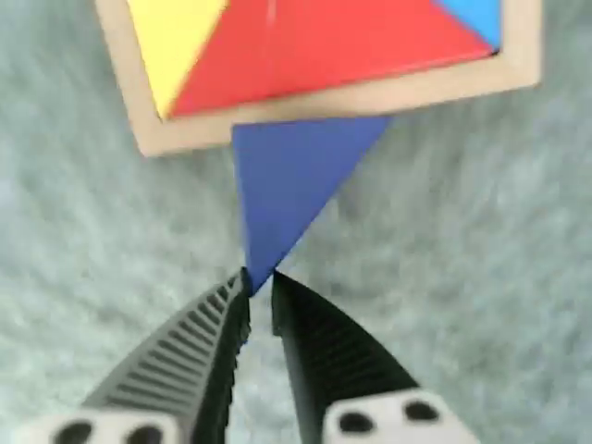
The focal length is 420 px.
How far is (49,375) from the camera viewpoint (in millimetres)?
181

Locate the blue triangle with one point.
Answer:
(290,177)

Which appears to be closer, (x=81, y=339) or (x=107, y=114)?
(x=107, y=114)

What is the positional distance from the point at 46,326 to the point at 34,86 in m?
0.095

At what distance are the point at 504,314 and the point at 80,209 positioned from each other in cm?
15.9

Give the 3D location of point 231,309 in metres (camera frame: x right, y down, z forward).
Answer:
(-0.016, 0.022, 0.106)

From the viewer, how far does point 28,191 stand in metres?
0.154

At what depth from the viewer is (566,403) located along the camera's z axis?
0.521 ft

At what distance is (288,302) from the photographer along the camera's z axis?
0.377ft

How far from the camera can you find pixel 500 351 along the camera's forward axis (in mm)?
155

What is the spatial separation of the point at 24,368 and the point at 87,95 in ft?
0.403

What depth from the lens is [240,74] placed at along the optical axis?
0.409 feet

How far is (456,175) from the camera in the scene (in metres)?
0.138

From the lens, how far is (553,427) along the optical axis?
16.3 centimetres

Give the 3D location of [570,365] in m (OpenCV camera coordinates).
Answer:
(0.101, 0.053, 0.154)

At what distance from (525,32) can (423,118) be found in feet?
0.114

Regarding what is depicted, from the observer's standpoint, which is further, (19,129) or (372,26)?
(19,129)

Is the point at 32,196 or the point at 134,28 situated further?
the point at 32,196
